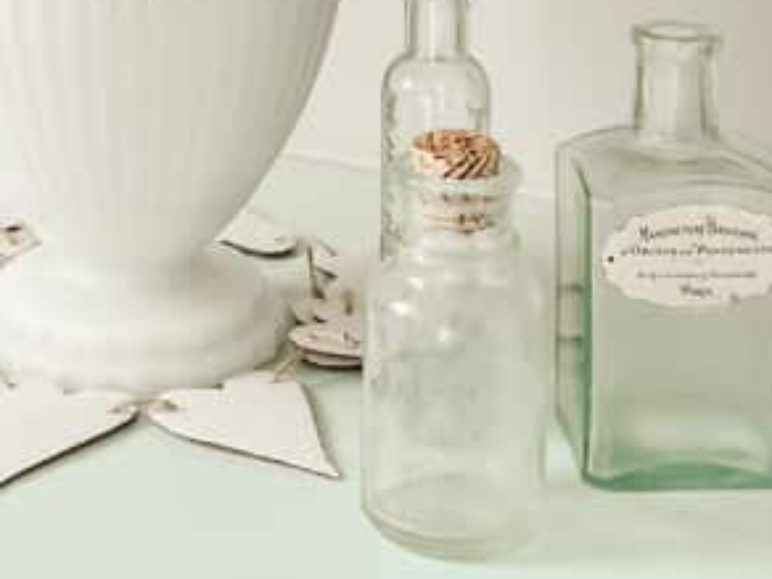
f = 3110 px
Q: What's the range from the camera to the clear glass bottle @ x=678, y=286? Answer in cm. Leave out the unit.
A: 102.5
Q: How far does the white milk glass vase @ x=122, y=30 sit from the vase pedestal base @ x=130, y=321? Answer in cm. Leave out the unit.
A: 12.0
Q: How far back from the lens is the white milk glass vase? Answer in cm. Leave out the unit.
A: 107.2
